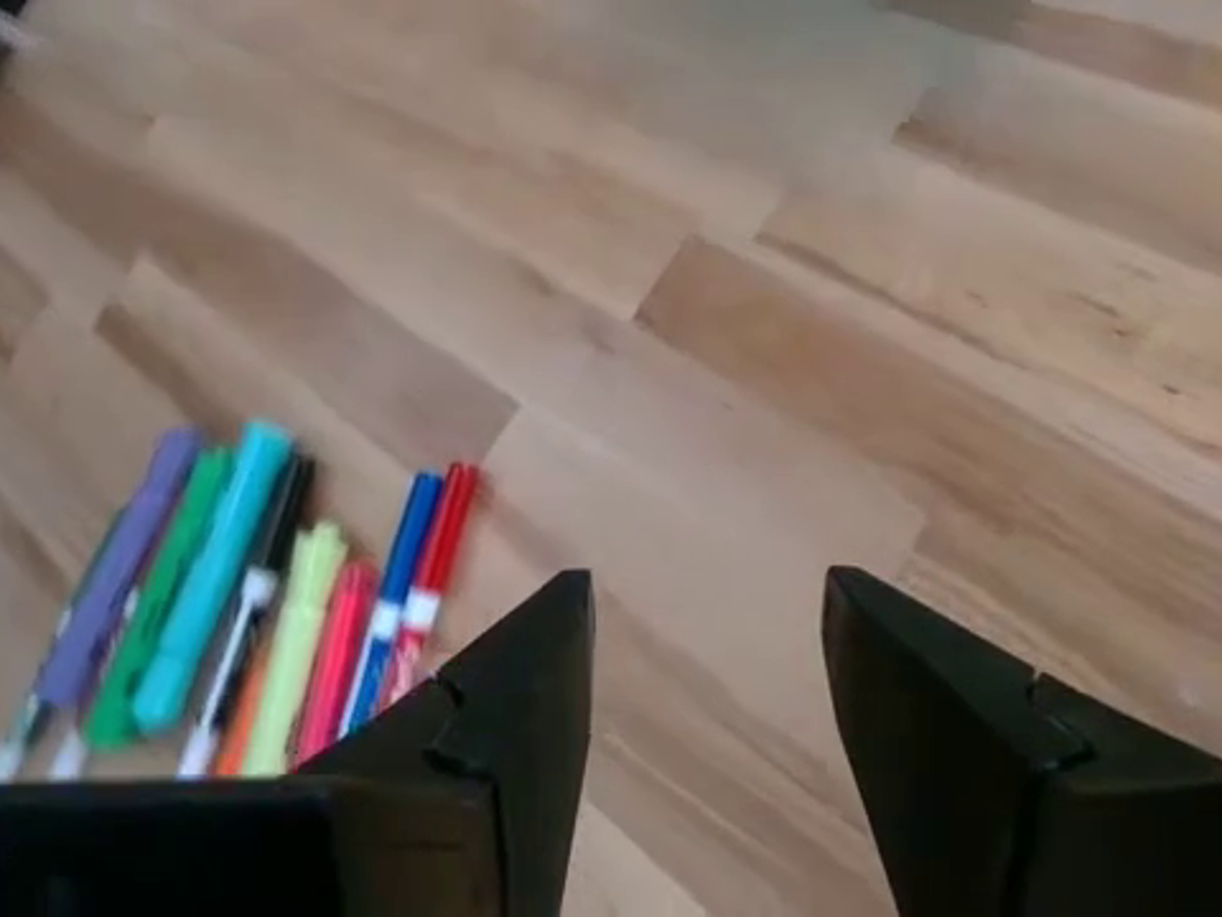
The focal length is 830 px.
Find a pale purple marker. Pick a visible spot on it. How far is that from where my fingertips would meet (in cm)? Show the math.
Where the fingertips would meet: at (714, 600), depth ≈ 10.9 cm
Pale purple marker: at (77, 653), depth ≈ 33.4 cm
Ahead = object depth − fingertip depth = 33.4 − 10.9 = 22.5 cm
Right of the fingertips ≈ -23.8 cm
Down from the fingertips ≈ 6.1 cm
Total distance = √(ahead² + right² + down²) = √(22.5² + (-23.8)² + 6.1²) = 33.3 cm
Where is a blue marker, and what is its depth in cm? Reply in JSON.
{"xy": [428, 485], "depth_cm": 29.3}
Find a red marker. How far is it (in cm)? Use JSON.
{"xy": [423, 602], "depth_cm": 28.4}
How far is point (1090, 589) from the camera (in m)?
0.220
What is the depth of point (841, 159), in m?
0.275
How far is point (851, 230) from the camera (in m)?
0.267
